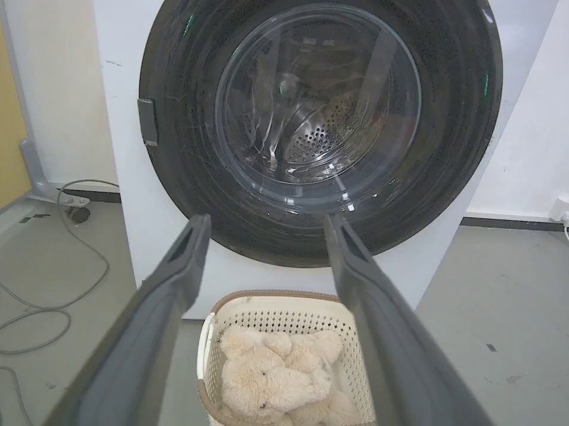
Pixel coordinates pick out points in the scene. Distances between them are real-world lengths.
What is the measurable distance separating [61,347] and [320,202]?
2.017ft

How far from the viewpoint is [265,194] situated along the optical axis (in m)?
0.52

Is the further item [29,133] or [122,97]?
[29,133]

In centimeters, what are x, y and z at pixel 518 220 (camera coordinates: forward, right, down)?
(121.9, 97.9, 3.4)

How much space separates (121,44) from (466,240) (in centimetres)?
124.0

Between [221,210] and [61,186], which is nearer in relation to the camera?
[221,210]

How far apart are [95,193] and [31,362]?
660 millimetres

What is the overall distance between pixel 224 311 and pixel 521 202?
4.185 ft

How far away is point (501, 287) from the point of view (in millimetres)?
914

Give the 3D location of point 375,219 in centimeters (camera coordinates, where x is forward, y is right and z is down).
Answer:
(50.8, 15.7, 1.2)

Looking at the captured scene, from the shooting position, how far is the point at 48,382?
52.0 cm

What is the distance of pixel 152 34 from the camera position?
339 millimetres

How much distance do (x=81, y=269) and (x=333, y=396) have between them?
716mm

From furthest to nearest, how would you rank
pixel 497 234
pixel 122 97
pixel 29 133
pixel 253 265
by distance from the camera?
pixel 497 234 → pixel 29 133 → pixel 253 265 → pixel 122 97

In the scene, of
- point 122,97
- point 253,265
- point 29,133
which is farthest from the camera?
point 29,133

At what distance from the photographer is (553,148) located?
1.07 meters

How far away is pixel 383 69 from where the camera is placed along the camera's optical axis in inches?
16.90

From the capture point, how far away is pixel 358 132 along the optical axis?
0.50 metres

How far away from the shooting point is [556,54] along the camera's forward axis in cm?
89.0

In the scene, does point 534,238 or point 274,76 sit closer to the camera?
point 274,76

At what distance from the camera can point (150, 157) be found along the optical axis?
0.42 m

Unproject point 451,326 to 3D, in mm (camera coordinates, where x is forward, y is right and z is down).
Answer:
(762, 432, 297)

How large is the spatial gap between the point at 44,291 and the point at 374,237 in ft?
2.60
